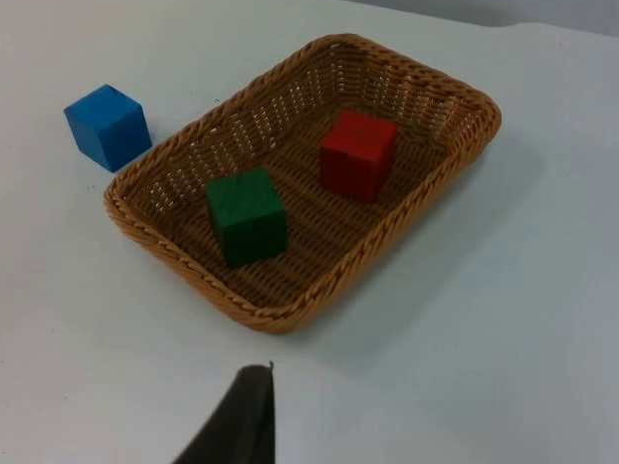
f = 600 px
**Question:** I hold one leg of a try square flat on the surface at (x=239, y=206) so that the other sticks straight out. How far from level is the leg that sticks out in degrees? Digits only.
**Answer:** 89

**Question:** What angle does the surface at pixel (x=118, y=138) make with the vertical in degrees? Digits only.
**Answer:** 0

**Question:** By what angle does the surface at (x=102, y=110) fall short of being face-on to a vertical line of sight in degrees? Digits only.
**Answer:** 0

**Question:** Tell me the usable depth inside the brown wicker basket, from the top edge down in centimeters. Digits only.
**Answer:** 5.5

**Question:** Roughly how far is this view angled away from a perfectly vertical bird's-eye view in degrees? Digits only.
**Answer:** 40

